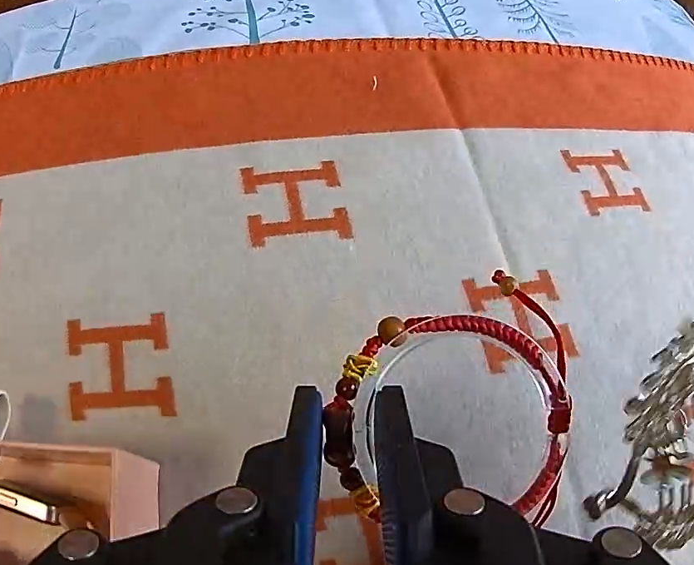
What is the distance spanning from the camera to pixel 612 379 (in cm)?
20.9

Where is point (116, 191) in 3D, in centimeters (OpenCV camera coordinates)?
(-11.1, -4.3, 22.6)

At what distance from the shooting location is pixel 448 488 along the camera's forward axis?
0.085 meters

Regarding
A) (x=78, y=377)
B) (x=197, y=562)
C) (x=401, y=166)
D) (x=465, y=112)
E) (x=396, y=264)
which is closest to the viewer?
(x=197, y=562)

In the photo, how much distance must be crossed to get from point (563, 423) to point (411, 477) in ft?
0.197

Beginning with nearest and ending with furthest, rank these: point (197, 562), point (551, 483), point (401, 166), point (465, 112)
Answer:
1. point (197, 562)
2. point (551, 483)
3. point (401, 166)
4. point (465, 112)

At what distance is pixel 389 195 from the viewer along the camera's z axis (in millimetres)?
239

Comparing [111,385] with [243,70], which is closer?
[111,385]

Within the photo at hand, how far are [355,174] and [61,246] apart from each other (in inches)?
5.69

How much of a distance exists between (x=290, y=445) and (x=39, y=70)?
0.297 metres

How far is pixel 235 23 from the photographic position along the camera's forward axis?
0.286m

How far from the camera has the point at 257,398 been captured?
0.193 metres

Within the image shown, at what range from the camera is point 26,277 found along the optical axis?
0.203m

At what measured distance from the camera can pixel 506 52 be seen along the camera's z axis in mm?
295

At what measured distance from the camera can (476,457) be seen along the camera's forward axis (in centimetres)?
19.1

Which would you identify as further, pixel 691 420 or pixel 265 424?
pixel 265 424

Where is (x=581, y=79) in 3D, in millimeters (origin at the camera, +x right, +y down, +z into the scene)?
(156, -134, 295)

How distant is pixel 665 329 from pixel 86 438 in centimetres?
27.1

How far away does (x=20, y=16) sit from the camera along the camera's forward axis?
286mm

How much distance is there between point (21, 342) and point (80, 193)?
78mm

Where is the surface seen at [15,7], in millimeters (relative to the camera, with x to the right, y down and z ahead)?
(-636, -528, 726)

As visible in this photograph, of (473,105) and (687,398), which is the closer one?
(687,398)

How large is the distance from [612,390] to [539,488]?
0.112 m
